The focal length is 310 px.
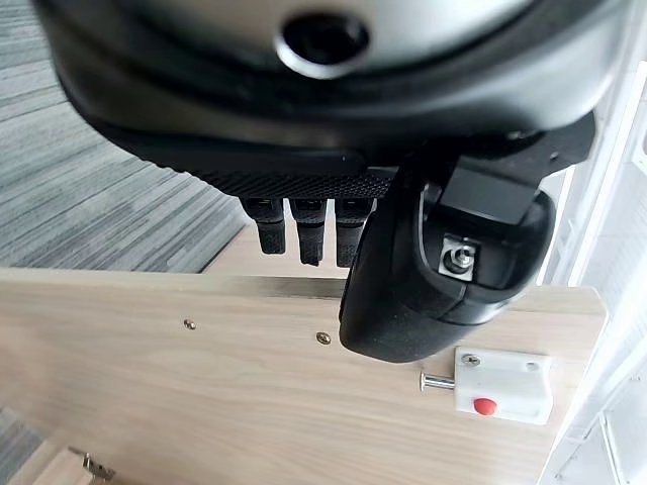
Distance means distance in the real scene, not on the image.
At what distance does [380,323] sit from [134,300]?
0.197 meters

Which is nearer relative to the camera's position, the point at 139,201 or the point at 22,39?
the point at 22,39

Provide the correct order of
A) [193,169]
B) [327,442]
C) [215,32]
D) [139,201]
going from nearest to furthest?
[215,32] → [193,169] → [327,442] → [139,201]

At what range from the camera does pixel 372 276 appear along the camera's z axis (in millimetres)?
69

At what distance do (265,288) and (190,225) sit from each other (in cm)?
101.2

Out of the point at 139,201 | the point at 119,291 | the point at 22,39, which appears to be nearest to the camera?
the point at 119,291

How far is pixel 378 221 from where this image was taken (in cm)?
6.9

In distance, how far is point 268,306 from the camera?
6.59 inches

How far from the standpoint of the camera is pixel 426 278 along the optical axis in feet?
0.190

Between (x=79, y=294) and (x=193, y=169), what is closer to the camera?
(x=193, y=169)

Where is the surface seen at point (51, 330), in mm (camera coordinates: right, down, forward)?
(-249, 66, 266)

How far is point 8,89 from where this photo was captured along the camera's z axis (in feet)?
2.017

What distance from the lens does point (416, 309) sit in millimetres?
63

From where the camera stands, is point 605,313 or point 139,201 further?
point 139,201

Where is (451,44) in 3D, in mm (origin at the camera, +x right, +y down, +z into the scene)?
(17, -31, 46)

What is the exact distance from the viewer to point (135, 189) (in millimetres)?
874

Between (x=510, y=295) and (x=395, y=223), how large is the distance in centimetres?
2.5

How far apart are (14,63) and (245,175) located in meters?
0.928

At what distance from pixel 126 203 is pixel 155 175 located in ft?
0.431

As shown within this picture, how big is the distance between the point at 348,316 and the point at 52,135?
0.930 m

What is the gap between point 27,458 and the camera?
23.34 inches

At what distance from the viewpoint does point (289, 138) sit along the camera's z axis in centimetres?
5.7

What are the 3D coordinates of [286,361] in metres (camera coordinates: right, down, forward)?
(-0.034, 0.070, 0.203)
